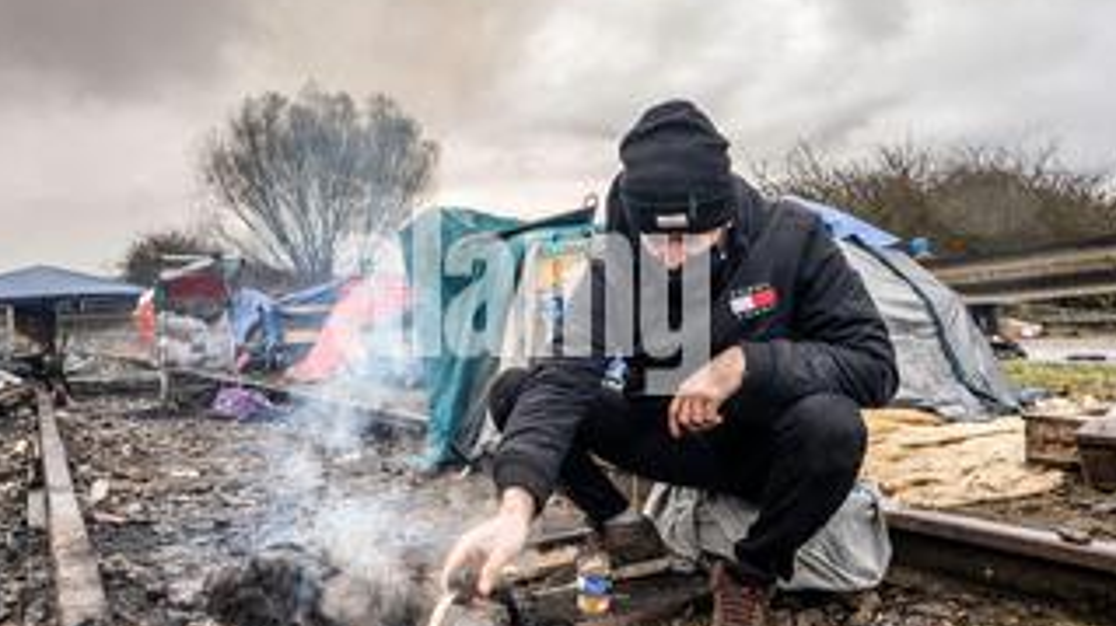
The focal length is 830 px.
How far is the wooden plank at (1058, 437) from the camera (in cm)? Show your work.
Edges: (1022, 418), (1088, 418)
Real size ≈ 31.9 cm
Size in pixels = 1088 − 1022 = 66 px
Distance from the camera = focal length × real size / size in pixels = 830 × 31.9 / 66 = 401.2 cm
